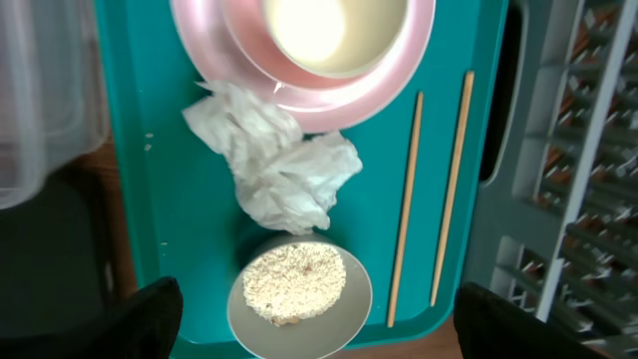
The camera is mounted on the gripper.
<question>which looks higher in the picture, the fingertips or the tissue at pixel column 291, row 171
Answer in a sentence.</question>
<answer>The tissue at pixel column 291, row 171 is higher in the picture.</answer>
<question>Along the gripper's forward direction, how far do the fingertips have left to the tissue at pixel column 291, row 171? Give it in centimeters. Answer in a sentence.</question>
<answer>Along the gripper's pointing direction, the tissue at pixel column 291, row 171 lies ahead of the fingertips by 13.7 cm.</answer>
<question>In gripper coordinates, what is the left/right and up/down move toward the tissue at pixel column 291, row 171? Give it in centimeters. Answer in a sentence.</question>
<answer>In the end effector's frame, pointing the fingers straight at the tissue at pixel column 291, row 171 calls for a shift of 2.0 cm to the left and 2.2 cm down.</answer>
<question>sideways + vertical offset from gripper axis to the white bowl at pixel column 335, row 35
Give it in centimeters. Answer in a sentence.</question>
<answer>To center the white bowl at pixel column 335, row 35 on the tool axis, the gripper moves 1.2 cm to the right and 6.3 cm up.</answer>
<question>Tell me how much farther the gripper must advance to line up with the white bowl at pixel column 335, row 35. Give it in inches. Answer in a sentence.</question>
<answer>In the pointing direction, the distance still to close between the jaws and the white bowl at pixel column 335, row 35 is 7.9 in.</answer>
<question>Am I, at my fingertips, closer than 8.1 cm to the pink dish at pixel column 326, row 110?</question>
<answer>No</answer>
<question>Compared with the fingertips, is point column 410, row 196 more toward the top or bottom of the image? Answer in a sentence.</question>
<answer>Point column 410, row 196 is closer to the top edge than the fingertips.</answer>
